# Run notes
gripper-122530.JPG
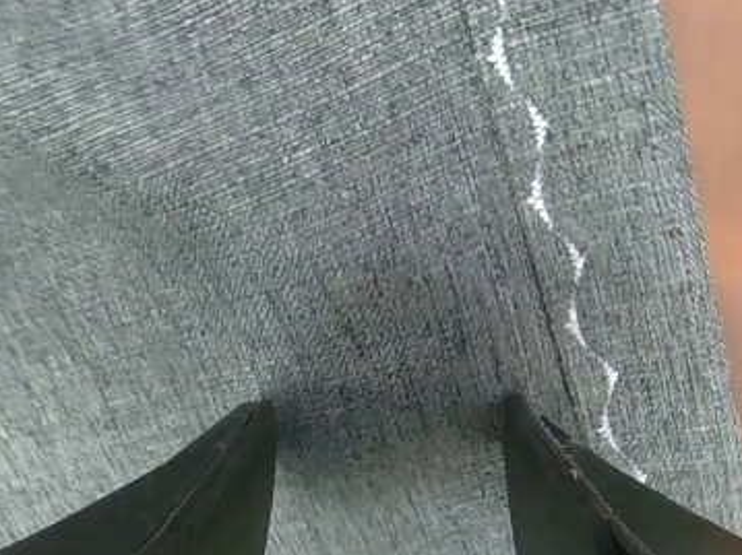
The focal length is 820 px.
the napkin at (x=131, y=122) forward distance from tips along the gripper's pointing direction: 0.038 metres
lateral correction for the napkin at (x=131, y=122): left
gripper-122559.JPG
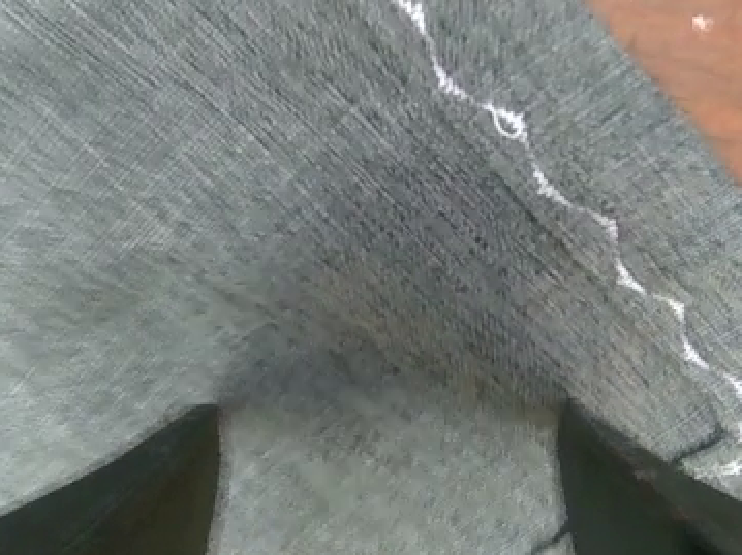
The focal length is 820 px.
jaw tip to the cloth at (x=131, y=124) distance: 0.068 metres
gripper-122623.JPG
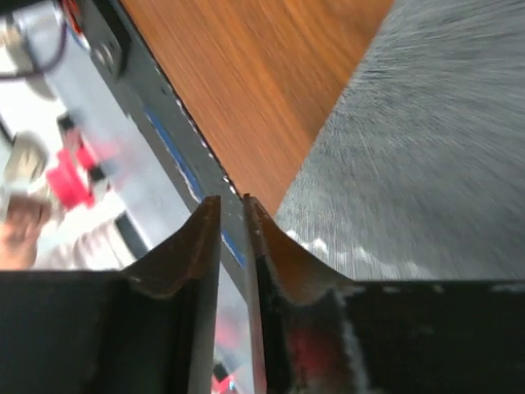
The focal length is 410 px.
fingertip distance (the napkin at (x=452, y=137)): 0.077 metres
